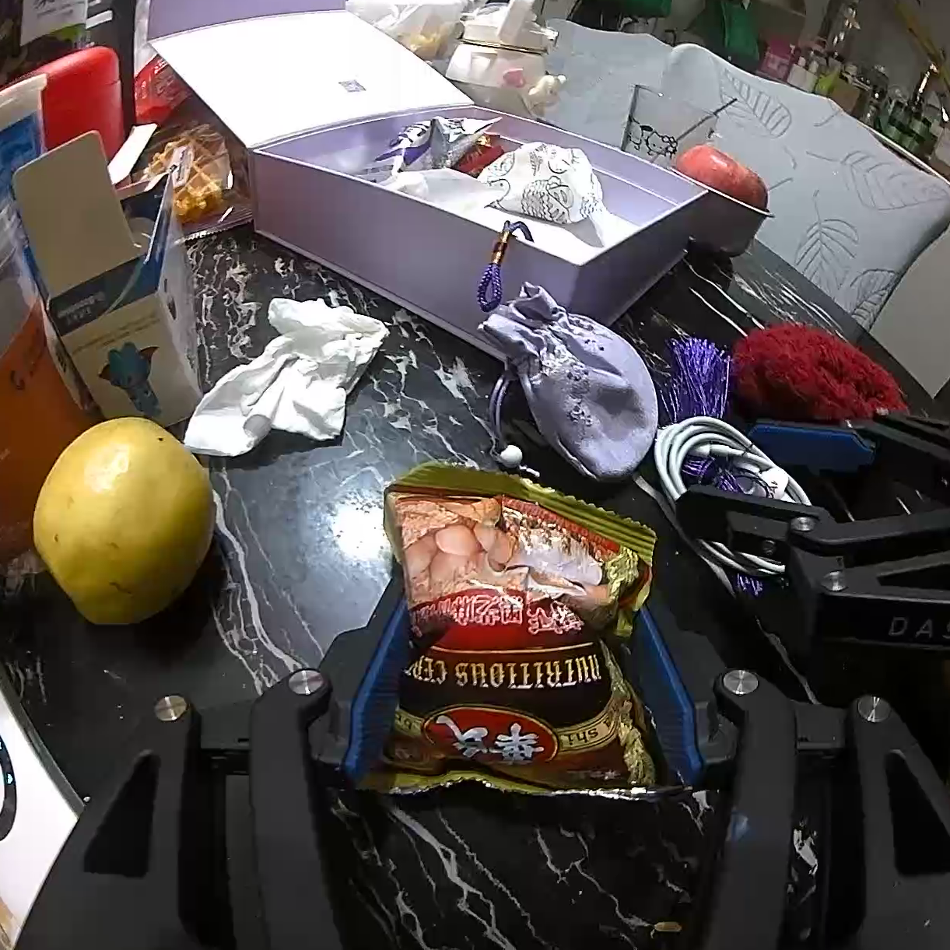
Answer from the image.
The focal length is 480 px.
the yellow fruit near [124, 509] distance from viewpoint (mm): 85
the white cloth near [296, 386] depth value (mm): 159
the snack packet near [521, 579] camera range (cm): 9.4
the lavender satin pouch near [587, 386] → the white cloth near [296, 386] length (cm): 10.3
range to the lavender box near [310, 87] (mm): 240
